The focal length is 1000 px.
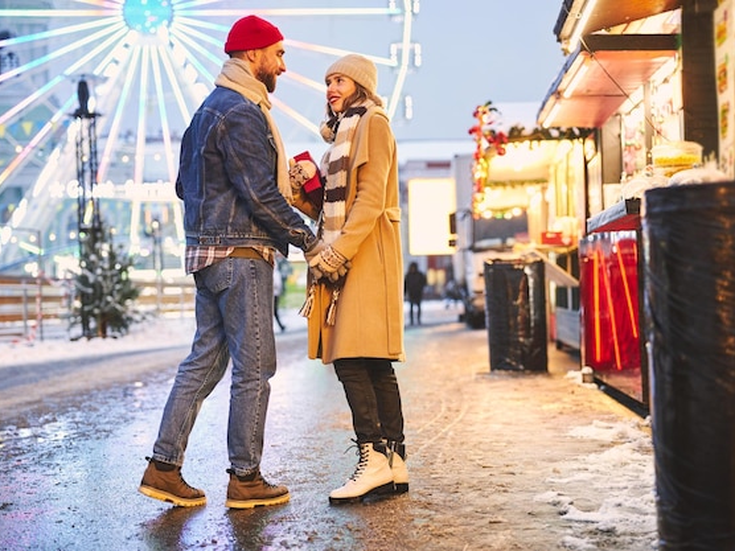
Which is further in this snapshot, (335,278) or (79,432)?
(79,432)

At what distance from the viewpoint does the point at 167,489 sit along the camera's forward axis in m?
3.92

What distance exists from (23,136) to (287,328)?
1261 inches

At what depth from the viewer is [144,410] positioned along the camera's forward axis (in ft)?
24.7

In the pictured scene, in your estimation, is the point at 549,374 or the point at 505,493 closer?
the point at 505,493

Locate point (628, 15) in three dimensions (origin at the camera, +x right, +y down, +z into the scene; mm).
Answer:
(1704, -1700, 6551)

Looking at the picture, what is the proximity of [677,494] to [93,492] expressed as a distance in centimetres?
277

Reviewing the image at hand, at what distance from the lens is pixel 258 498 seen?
390cm

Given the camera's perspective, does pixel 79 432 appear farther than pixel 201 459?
Yes

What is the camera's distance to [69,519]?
12.4 ft

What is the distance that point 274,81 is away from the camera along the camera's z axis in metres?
4.20

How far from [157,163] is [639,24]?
2030 inches

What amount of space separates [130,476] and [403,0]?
815 inches

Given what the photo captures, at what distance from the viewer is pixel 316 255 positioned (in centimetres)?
400

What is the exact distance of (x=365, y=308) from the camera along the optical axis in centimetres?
407

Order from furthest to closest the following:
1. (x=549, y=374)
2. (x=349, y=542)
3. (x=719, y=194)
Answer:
(x=549, y=374) → (x=349, y=542) → (x=719, y=194)

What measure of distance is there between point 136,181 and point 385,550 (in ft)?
83.8

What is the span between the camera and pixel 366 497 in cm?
403

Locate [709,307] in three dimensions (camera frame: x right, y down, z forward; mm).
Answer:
(800, 74, 2350)

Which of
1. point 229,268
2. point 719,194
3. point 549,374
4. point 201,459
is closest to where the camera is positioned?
point 719,194

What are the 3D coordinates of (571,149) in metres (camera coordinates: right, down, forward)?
(2.49, -1.53, 12.23)

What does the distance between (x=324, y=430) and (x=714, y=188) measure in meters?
4.11

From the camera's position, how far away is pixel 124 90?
2617 cm
